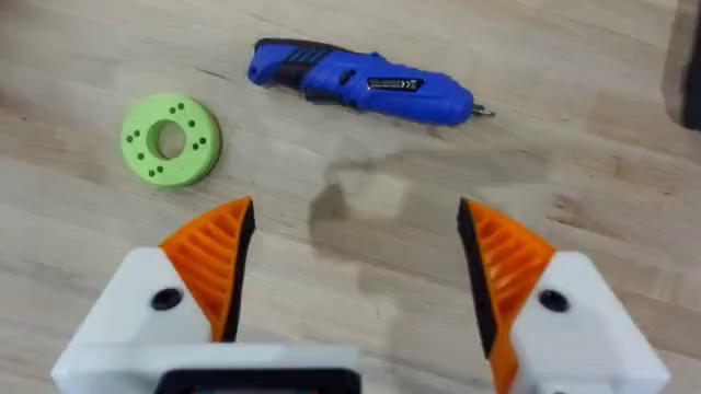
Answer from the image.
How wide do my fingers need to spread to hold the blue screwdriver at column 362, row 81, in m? 0.052 m.
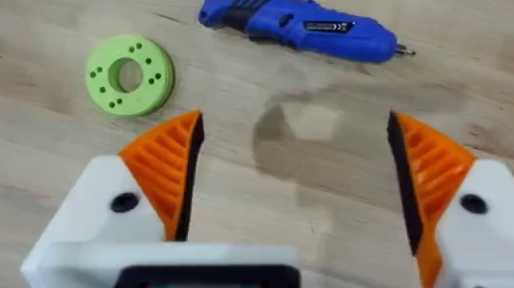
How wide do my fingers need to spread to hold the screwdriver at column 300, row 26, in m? 0.052 m.
